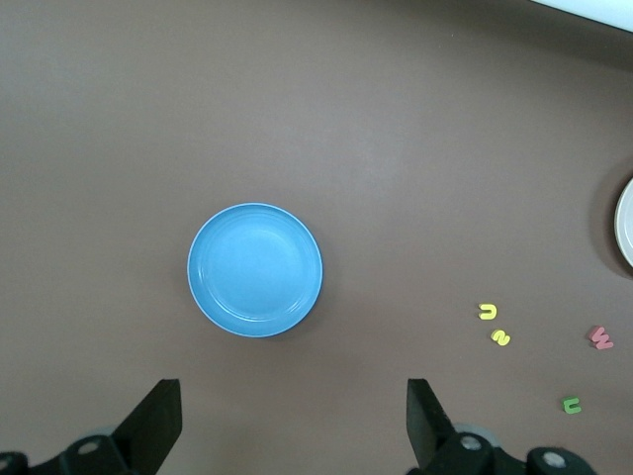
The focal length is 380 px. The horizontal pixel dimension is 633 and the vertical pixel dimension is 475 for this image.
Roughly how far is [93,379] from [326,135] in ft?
1.74

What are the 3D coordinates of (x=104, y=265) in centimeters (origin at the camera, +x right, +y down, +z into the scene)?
(-33.2, 3.7, 58.8)

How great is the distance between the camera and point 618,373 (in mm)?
585

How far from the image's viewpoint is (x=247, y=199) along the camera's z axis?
22.68 inches

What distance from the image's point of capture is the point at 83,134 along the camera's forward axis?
0.57 metres

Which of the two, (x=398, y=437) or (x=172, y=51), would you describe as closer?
(x=172, y=51)

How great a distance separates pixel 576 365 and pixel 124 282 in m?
0.71

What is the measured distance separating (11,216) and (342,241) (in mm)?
511

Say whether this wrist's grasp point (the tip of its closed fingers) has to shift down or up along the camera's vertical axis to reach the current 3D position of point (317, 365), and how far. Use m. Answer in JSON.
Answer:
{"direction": "down", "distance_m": 0.130}

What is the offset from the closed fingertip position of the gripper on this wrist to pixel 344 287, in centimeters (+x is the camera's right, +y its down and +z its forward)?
(4.9, 0.7, 41.9)

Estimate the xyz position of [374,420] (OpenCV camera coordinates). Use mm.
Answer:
(86, 280, 599)

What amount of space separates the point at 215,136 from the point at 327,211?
20.1cm

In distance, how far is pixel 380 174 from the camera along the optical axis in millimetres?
568

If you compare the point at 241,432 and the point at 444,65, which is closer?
the point at 444,65

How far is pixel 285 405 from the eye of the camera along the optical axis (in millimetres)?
600

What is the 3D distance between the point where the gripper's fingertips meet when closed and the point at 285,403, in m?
0.48

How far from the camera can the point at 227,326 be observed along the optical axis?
0.57 metres

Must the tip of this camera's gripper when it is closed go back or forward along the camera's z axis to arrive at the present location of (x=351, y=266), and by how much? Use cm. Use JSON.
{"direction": "forward", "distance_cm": 41.7}

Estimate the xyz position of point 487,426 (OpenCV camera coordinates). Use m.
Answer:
(0.263, 0.289, 0.596)

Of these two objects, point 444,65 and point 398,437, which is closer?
point 444,65

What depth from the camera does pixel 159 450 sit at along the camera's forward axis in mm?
130

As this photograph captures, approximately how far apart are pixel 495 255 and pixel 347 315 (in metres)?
0.24

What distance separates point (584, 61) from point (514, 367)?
46.2cm

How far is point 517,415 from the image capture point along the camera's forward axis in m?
0.59

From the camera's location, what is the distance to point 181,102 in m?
0.56
